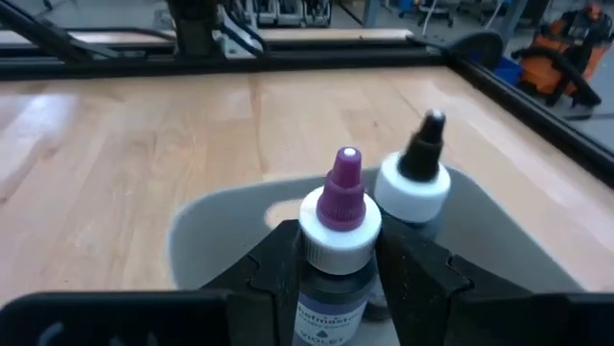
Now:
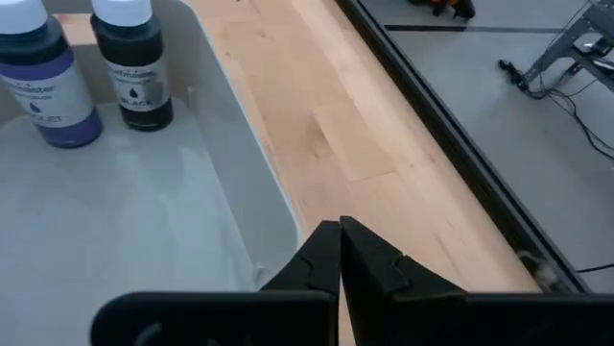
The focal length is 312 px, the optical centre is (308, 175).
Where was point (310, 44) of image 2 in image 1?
[518, 176]
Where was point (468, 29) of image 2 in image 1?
[593, 117]
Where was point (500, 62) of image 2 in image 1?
out of view
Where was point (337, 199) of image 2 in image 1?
out of view
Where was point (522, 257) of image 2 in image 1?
out of view
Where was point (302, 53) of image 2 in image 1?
[514, 189]
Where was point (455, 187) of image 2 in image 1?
out of view
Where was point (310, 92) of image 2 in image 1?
[551, 246]
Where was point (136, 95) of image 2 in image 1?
hidden
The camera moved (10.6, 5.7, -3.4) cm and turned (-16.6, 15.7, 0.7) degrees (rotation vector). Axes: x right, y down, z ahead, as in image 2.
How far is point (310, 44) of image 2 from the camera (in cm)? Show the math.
Match in image 1: (518, 176)
Lens distortion: small
With the camera's turn undone = (518, 176) rotated by (16.6, -15.7, -0.7) degrees = (416, 87)
Disparity in x = 416 - 310 = 106 px
Pixels from centre = 416 - 308 = 108 px
Depth = (focal length * move right - pixels from centre * move ahead) / disparity = (312 * 10.6 - 108 * (-3.4)) / 106 = (3307.2 - (-367.2)) / 106 = 3674.4 / 106 = 34.7 cm
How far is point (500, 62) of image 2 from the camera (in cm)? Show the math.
Match in image 1: out of view, so can't triangulate
Depth by eye ~ 218.5 cm
